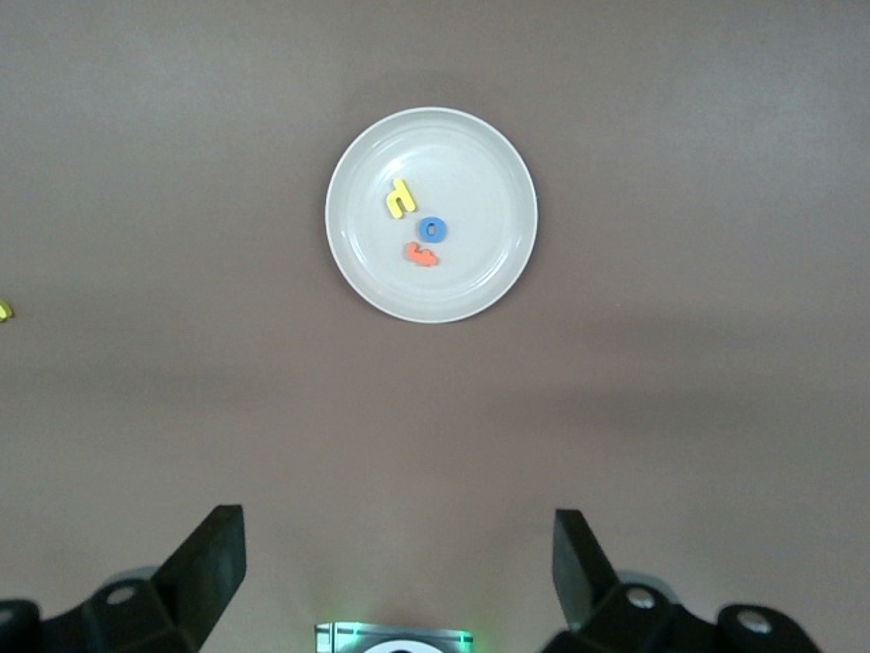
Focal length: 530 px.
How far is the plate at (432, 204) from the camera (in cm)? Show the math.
Actual size ≈ 19.8 cm
Opposite edges: (430, 108), (430, 321)
Apparent size = 321 - 108 = 213 px
Depth = focal length * actual size / apparent size = 530 * 19.8 / 213 = 49.3 cm
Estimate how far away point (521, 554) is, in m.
0.616
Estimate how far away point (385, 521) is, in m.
0.607
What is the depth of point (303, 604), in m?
0.642
